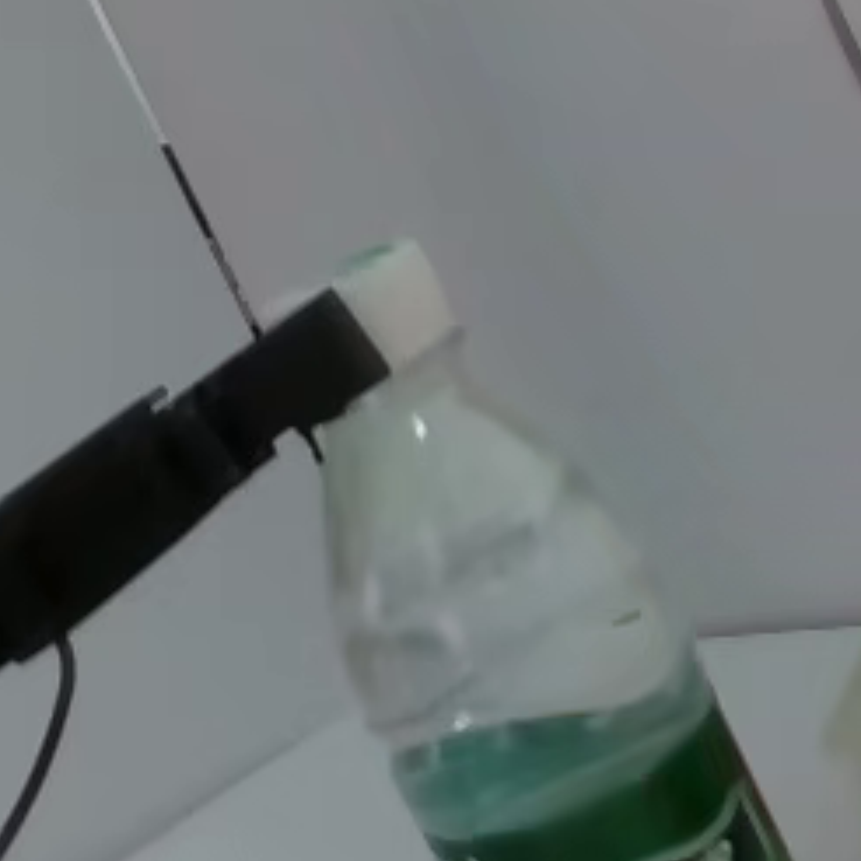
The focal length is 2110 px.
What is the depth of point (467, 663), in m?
0.376
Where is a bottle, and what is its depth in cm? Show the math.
Position in the image: (526, 673)
Edge pixels: (406, 802), (697, 665)
Size in the image = √((697 − 406)² + (802 − 665)²) = 322 px
Real size ≈ 5.9 cm
Distance = focal length × real size ÷ size in the image = 2110 × 5.9 ÷ 322 = 38.7 cm
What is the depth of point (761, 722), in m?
0.711
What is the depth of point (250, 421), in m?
0.378
